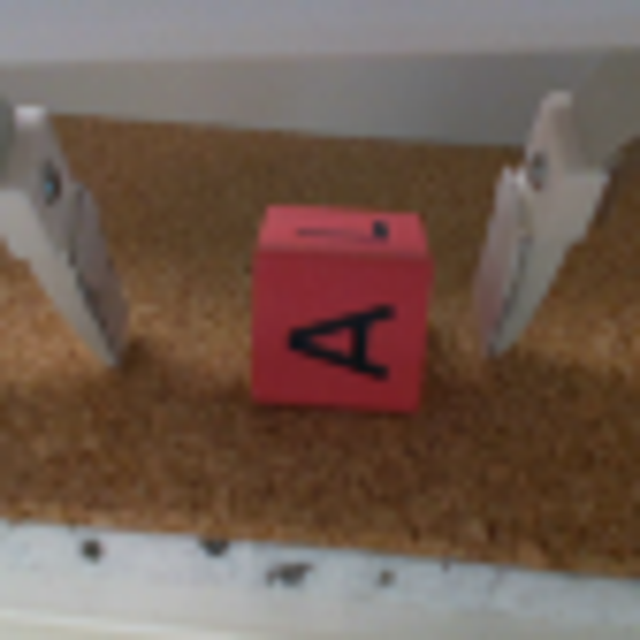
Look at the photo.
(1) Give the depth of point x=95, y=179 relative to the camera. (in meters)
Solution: Somewhere near 0.316 m.
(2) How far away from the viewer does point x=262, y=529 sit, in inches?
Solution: Roughly 5.4 in.
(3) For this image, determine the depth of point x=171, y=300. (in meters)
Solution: I'd estimate 0.216 m.
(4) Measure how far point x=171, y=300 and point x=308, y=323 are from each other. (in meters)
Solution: Somewhere around 0.067 m.
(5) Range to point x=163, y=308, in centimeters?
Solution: About 21.1 cm from the camera.
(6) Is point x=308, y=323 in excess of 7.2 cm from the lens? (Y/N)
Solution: Y
